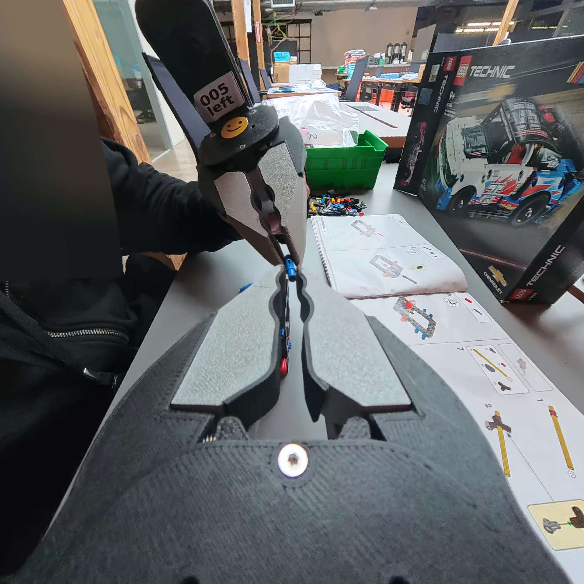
Query: Range to the spot at (267, 231) (inches)? A rough figure will do.
Result: 6 inches
Query: Estimate the camera's range to the spot at (58, 502). Use inches. A rough figure will do.
Result: 11 inches
Query: The spot at (521, 46) — depth (inches)? A rough figure will do.
Result: 12 inches
Query: How much larger is the depth of the spot at (241, 226) than that of the spot at (179, 354) (inches)? A rough figure will do.
Result: 4 inches
Query: does the camera sit more than 6.2 inches from the spot at (144, 258)
(Y/N)
Result: Y
Query: i need the depth for the spot at (345, 224)
Use inches. A rough figure will do.
Result: 20 inches
Query: Not the pixel distance, the real one: how far is the spot at (521, 46) from the spot at (345, 224) (inches)? A rough figure will do.
Result: 13 inches
